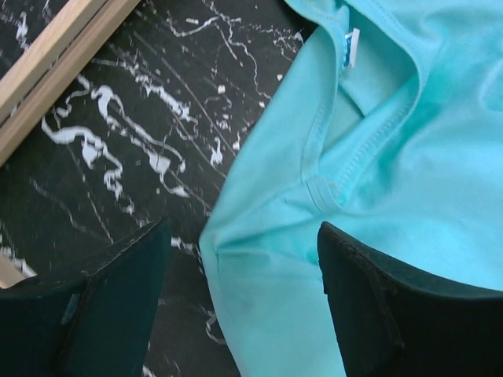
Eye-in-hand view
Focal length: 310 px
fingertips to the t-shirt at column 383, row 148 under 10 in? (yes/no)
Yes
